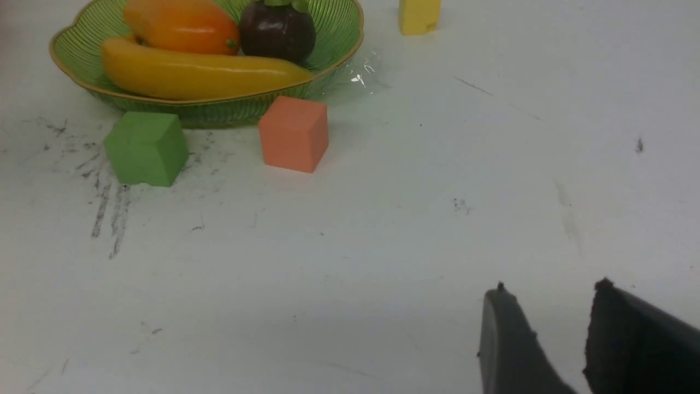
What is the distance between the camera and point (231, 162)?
348 mm

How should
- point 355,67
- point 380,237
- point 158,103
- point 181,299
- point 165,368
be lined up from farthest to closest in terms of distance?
point 355,67 > point 158,103 > point 380,237 > point 181,299 > point 165,368

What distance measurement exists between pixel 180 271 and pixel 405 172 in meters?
0.158

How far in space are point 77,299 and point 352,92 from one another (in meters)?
0.254

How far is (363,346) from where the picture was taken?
0.801 ft

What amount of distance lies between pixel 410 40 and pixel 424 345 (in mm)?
331

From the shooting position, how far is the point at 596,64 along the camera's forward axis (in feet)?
1.477

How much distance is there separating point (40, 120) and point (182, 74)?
0.425 feet

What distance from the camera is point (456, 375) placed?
0.234 metres

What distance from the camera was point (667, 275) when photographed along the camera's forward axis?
0.278 metres

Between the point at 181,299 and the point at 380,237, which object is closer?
the point at 181,299

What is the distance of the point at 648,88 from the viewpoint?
1.378 ft

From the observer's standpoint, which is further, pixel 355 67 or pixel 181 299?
pixel 355 67

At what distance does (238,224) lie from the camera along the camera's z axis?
11.98 inches

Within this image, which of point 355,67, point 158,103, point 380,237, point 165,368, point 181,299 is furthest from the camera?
point 355,67

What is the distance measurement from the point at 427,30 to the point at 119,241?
35.1 centimetres

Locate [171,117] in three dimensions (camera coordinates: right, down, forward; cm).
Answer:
(-12.3, -5.8, 32.5)

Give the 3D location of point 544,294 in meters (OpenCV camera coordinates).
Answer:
(0.099, 0.047, 0.268)

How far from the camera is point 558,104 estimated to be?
404 mm

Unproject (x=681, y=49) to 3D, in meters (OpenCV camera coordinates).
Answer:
(0.306, -0.149, 0.473)

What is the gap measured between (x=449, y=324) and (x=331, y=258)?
0.250 ft

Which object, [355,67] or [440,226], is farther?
[355,67]

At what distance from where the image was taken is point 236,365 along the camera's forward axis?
237 mm
